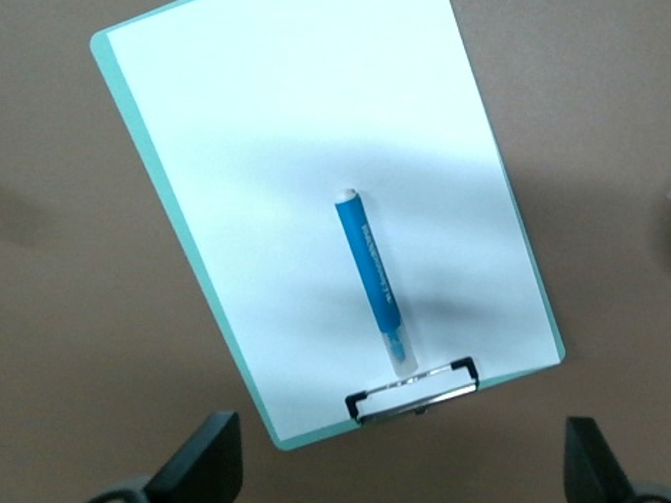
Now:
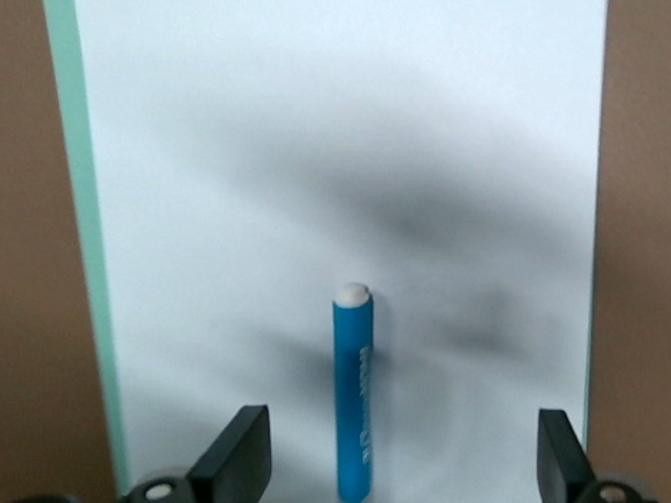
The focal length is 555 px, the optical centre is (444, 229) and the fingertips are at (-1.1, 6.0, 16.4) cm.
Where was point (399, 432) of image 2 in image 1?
[409, 283]
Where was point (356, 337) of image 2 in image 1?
[355, 219]
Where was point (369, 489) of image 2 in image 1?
[399, 321]
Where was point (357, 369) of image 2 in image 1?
[364, 239]
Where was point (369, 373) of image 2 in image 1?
[372, 242]
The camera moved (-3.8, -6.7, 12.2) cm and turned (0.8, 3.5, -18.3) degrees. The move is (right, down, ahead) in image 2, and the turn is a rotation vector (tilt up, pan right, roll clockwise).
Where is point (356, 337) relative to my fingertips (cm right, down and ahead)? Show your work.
Same point in image 1: (355, 219)
Lens distortion: small
Without the rotation = (355, 219) rotated by (-0.8, -3.5, 18.3) degrees = (327, 193)
Disparity in y = 193 - 337 = -144 px
Pixels from centre = 193 - 229 = -36 px
Depth = (focal length × move down - pixels from centre × move ahead) / disparity = (555 × (-6.7) - (-36) × 12.2) / (-144) = (-3718.5 - (-439.2)) / (-144) = -3279.3 / (-144) = 22.8 cm
Right of the camera = (x - centre x) × depth / focal length = (356 - 444) × 22.8 / 555 = -3.6 cm
Down from the camera = (y - centre y) × depth / focal length = (337 - 229) × 22.8 / 555 = 4.4 cm
Offset = (right, down, depth) - fingertips = (-3.6, 4.4, 22.8) - (-1.1, 6.0, 16.4) = (-2.5, -1.6, 6.4) cm
Between the fingers? no
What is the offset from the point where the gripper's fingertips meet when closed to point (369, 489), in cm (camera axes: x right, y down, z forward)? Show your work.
Same point in image 1: (399, 321)
Lens distortion: small
Without the rotation = (399, 321) rotated by (-0.8, -3.5, 18.3) degrees = (337, 305)
Disparity in y = 305 - 489 = -184 px
Pixels from centre = 305 - 229 = 76 px
Depth = (focal length × move down - pixels from centre × move ahead) / disparity = (555 × (-6.7) - 76 × 12.2) / (-184) = (-3718.5 - 927.2) / (-184) = -4645.7 / (-184) = 25.2 cm
Right of the camera = (x - centre x) × depth / focal length = (369 - 444) × 25.2 / 555 = -3.4 cm
Down from the camera = (y - centre y) × depth / focal length = (489 - 229) × 25.2 / 555 = 11.8 cm
Offset = (right, down, depth) - fingertips = (-3.4, 11.8, 25.2) - (-1.1, 6.0, 16.4) = (-2.3, 5.8, 8.8) cm
Between the fingers? no
